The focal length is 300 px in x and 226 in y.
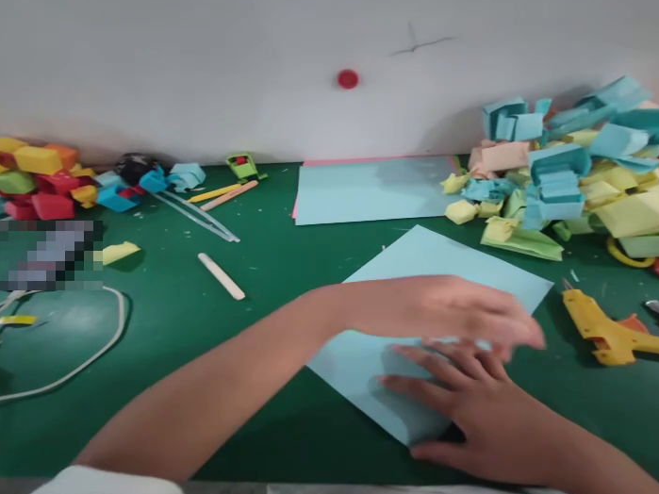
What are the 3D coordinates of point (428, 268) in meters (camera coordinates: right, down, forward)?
(0.139, 0.039, 0.407)

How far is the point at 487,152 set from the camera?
0.442 meters

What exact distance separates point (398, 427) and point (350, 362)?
8.6 cm

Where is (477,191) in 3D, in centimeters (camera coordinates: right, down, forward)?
(23.8, -11.7, 45.9)

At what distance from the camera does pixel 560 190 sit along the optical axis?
0.354 metres

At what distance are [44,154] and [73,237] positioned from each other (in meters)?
0.206

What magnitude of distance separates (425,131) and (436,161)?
7.6 cm

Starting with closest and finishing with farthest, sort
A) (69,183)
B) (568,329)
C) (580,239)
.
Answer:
(568,329), (580,239), (69,183)

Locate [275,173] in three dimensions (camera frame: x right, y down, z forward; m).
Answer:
(-0.105, -0.197, 0.606)

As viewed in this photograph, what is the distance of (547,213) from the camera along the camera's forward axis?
37.0 cm

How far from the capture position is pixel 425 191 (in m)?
0.515

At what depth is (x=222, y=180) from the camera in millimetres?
643

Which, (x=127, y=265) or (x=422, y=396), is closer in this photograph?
(x=422, y=396)

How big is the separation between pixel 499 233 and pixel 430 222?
0.103 m

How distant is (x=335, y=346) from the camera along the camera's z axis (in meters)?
0.347

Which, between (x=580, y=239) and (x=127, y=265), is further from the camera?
(x=127, y=265)

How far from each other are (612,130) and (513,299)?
34.7 centimetres

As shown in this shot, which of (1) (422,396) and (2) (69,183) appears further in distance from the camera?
(2) (69,183)

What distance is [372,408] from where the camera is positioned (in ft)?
0.975

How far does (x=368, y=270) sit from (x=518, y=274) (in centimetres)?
19.9

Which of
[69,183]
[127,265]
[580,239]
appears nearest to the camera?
[580,239]

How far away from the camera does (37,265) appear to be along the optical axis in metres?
0.537

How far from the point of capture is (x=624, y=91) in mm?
378
